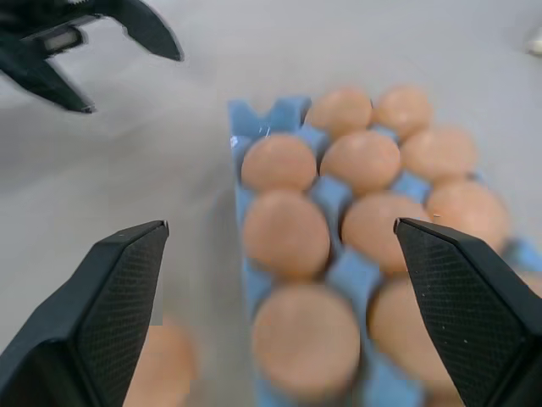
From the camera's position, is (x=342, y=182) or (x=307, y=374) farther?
(x=342, y=182)

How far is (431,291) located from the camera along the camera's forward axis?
0.082 m

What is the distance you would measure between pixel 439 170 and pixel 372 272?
3.03 inches

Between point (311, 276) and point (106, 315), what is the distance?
98 mm

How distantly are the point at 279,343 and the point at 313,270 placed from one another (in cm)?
3.6

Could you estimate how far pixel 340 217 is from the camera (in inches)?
6.58

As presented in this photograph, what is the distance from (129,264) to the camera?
2.86 inches

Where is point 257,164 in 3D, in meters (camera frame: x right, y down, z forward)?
(-0.004, -0.021, 0.180)

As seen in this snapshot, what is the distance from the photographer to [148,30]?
0.217 m

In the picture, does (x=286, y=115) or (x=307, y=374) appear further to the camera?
(x=286, y=115)

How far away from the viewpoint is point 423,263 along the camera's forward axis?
0.285 feet

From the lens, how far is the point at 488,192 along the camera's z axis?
0.524 feet

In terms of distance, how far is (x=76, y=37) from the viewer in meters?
0.226

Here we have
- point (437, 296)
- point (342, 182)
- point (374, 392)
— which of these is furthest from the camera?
point (342, 182)

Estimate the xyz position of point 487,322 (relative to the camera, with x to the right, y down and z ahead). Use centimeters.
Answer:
(4.2, 2.2, 6.2)

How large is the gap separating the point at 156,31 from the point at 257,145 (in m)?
0.108

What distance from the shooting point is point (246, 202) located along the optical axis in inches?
6.87

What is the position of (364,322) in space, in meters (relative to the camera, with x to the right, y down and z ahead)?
(0.039, 0.046, 0.130)

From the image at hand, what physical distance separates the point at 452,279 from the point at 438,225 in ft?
0.067

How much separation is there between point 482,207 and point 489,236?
1.4 cm

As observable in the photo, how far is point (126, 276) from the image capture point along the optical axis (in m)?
0.071

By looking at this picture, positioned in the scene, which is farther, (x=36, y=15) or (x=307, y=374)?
(x=36, y=15)

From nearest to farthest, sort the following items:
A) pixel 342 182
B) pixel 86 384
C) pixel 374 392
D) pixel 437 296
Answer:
pixel 86 384
pixel 437 296
pixel 374 392
pixel 342 182
